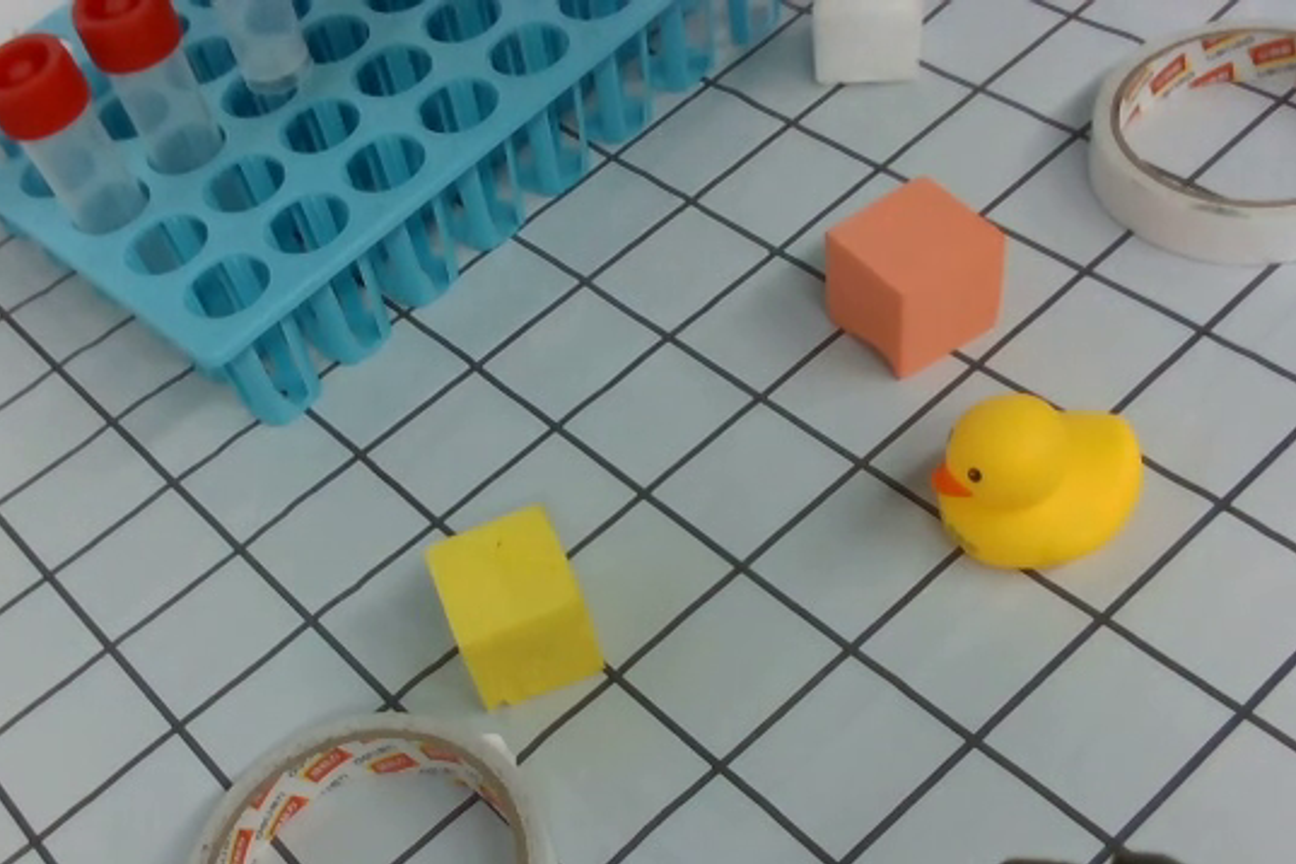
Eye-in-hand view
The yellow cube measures 32 millimeters across.
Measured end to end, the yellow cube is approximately 46 millimeters.
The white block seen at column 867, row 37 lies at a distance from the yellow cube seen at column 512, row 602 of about 264 millimeters.
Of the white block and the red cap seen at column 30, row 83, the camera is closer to the red cap.
